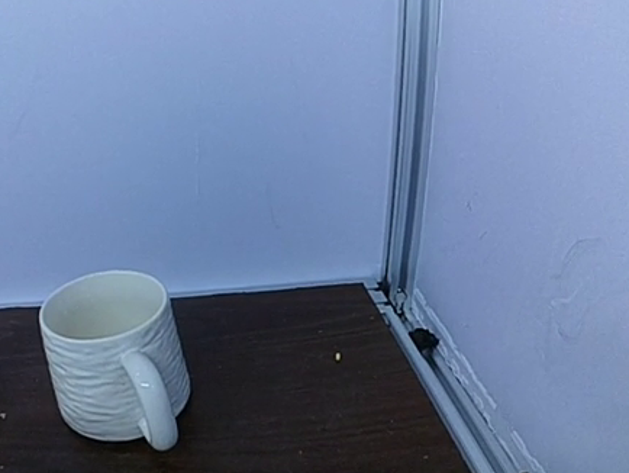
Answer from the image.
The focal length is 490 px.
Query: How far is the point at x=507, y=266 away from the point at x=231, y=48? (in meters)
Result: The point at x=507, y=266 and the point at x=231, y=48 are 0.306 meters apart.
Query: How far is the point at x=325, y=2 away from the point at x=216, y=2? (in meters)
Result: The point at x=325, y=2 and the point at x=216, y=2 are 0.102 meters apart.
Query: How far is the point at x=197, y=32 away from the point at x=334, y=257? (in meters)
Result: The point at x=197, y=32 and the point at x=334, y=257 are 0.272 meters apart.
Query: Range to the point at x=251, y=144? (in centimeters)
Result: Looking through the camera, the point at x=251, y=144 is about 46.7 centimeters away.
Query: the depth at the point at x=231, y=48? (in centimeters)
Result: In this image, the depth of the point at x=231, y=48 is roughly 42.8 centimeters.
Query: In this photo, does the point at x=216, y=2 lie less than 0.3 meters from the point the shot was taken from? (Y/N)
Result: N
